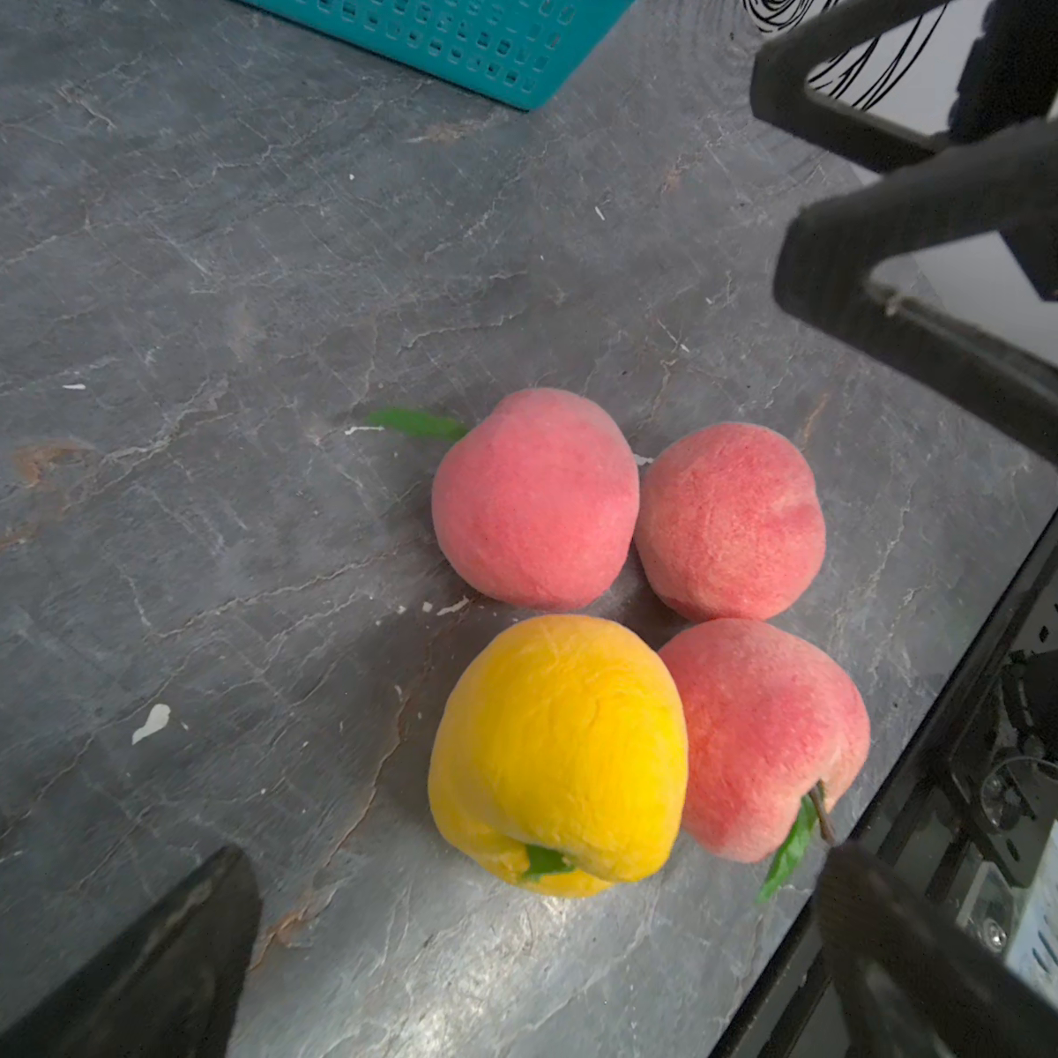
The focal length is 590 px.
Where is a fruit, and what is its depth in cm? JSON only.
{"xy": [560, 743], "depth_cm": 14.6}
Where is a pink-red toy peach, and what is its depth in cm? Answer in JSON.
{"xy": [778, 721], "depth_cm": 18.2}
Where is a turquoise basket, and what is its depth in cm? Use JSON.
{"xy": [507, 49], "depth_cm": 30.6}
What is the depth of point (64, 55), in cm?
23.0
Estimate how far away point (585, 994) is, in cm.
19.9
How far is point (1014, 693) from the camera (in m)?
0.34
